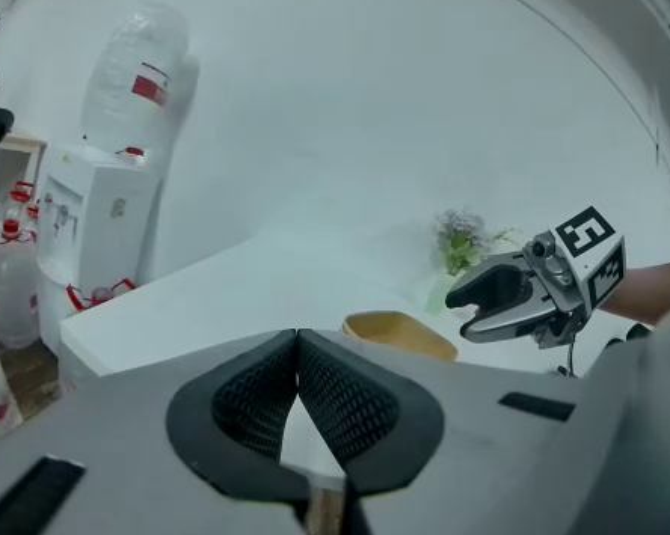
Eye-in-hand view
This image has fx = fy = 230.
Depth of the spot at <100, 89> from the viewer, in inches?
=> Depth: 12.1 in.
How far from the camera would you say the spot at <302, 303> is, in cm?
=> Approximately 42.5 cm.
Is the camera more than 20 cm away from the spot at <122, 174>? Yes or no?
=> yes
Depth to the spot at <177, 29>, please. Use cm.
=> Approximately 36.6 cm.
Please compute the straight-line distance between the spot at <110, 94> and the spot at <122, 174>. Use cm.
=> Around 25.1 cm.
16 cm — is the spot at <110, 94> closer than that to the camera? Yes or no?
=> no
